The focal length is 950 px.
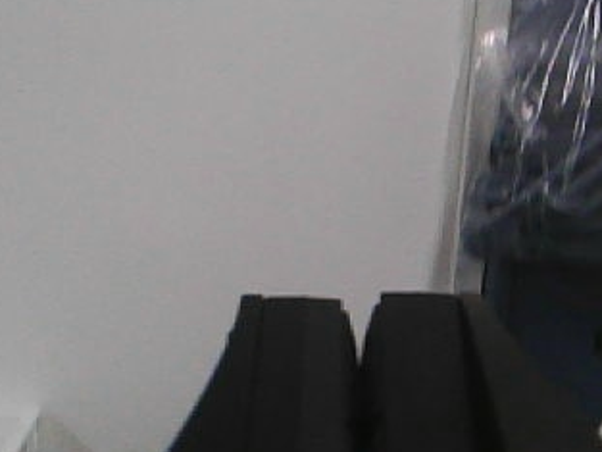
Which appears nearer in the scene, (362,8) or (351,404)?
(351,404)

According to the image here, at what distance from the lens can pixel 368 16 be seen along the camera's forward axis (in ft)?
2.42

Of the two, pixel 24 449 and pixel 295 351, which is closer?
pixel 295 351

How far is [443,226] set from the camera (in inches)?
30.54

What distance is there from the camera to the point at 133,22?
28.68 inches

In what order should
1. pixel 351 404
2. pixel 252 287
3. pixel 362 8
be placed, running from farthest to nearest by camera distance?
1. pixel 252 287
2. pixel 362 8
3. pixel 351 404

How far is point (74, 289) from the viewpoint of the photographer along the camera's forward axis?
30.25 inches

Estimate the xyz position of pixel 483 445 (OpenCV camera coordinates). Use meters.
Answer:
(0.017, 0.020, 0.089)

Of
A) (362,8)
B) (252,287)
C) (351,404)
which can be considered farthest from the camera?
(252,287)

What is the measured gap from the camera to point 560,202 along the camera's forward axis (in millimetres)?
680

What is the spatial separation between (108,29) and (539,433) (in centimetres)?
68.5

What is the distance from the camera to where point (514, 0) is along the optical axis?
712 mm

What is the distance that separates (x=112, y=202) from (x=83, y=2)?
15.6 cm

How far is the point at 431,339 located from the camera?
10.5 centimetres

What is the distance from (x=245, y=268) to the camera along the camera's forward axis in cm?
77.3

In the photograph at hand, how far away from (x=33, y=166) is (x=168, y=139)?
0.10 meters

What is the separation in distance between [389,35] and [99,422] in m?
0.38

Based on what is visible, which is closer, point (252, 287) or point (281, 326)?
point (281, 326)

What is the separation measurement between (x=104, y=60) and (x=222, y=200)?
142mm

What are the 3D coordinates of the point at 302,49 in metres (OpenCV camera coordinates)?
(0.001, -0.139, 0.740)

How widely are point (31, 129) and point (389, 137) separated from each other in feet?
0.91

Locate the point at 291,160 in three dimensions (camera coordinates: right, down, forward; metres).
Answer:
(-0.007, -0.052, 0.758)

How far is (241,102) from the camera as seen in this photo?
746 millimetres
